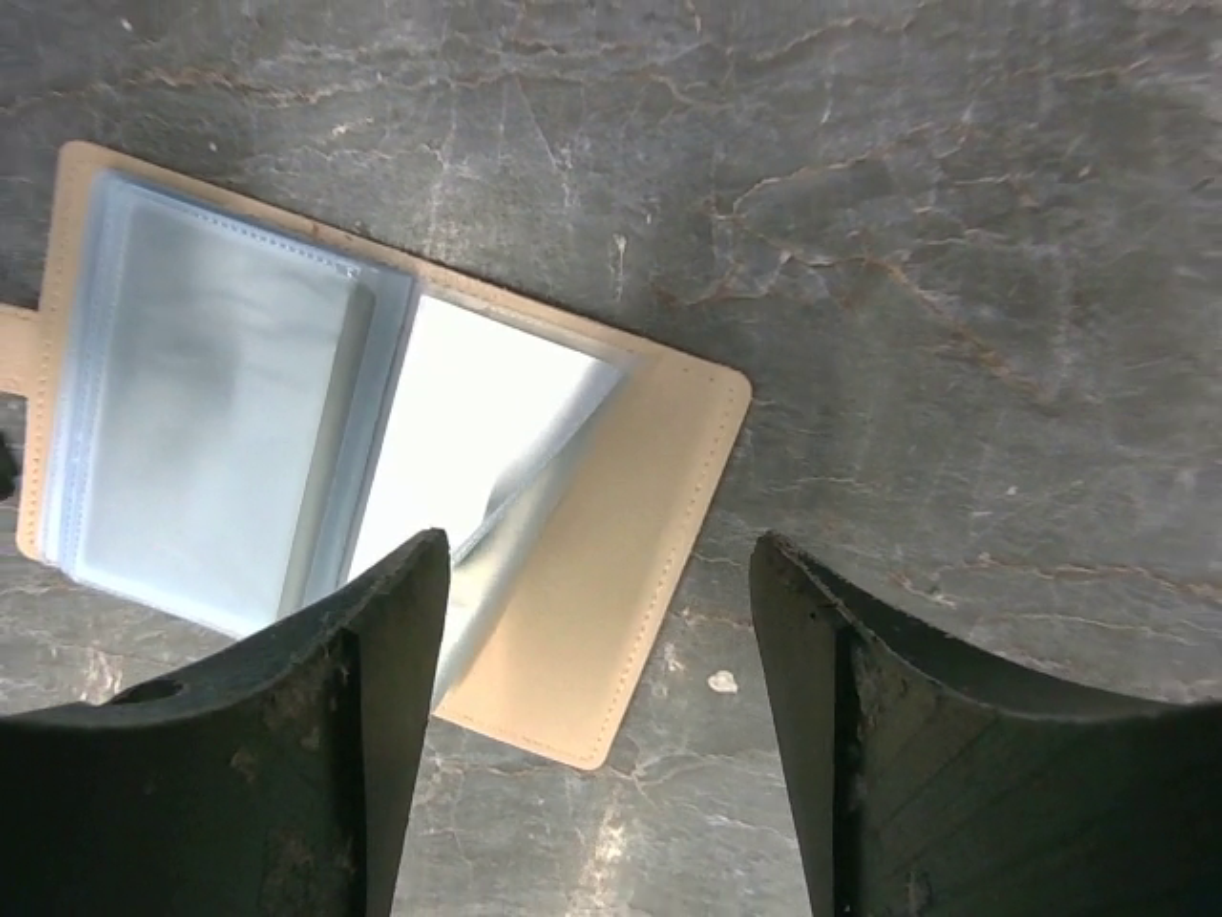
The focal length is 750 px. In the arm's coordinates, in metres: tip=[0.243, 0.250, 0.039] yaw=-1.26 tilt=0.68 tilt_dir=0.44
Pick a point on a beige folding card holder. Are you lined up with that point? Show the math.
Beige folding card holder: pixel (548, 682)
Going straight down, the gripper lands at: (609, 512)
Gap right in the picture: about -0.016 m
Gap up in the picture: about -0.045 m
Picture right, in the arm's axes = (cos(yaw), sin(yaw)) = (cos(-1.26), sin(-1.26)) = (0.306, -0.952)
Picture up, in the arm's axes = (-sin(yaw), cos(yaw)) = (0.952, 0.306)
Move = gap right * picture right + gap up * picture up = -0.016 * (0.306, -0.952) + (-0.045) * (0.952, 0.306) = (-0.048, 0.001) m
New position = tip + move = (0.243, 0.250) + (-0.048, 0.001) = (0.195, 0.251) m
Distance to move = sqrt((-0.048)^2 + 0.001^2) = 0.048 m
Lined up (within 0.02 m)? 0.048 >= 0.02, so no
